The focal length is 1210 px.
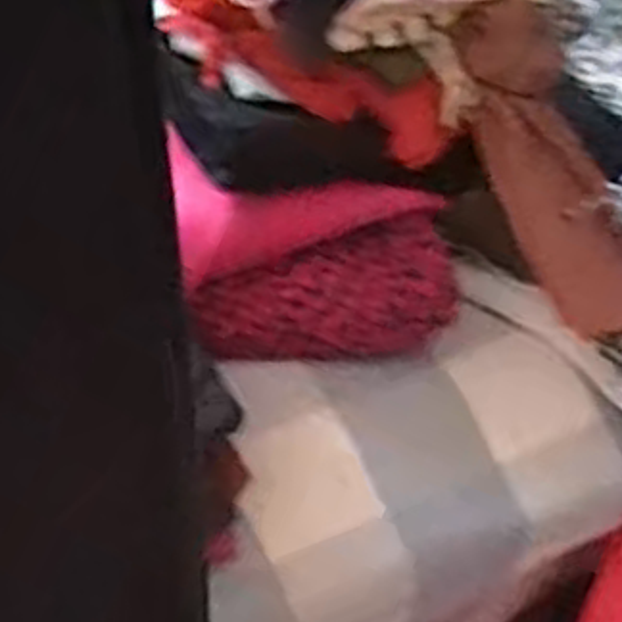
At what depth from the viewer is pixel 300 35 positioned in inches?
37.32

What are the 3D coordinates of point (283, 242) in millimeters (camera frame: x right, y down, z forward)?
(-23, -55, 972)

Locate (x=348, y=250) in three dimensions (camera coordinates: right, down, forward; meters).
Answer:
(0.029, -0.048, 0.972)

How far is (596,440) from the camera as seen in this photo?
99.1 centimetres

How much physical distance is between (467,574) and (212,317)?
30.1 centimetres

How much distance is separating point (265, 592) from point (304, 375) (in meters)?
0.182

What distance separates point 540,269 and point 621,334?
85 millimetres

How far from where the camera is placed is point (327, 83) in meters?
0.963

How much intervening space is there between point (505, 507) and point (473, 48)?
373 mm

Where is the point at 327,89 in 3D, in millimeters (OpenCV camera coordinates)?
(12, -175, 964)

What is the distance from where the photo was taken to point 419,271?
95.8cm

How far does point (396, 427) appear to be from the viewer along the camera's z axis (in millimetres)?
962

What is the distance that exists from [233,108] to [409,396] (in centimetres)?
26.6

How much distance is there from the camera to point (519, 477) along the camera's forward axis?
980mm

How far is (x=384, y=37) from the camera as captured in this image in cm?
93.7

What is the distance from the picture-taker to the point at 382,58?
0.980m

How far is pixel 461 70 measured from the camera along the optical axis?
1013 millimetres

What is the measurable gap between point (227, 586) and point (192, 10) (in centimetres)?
43.6
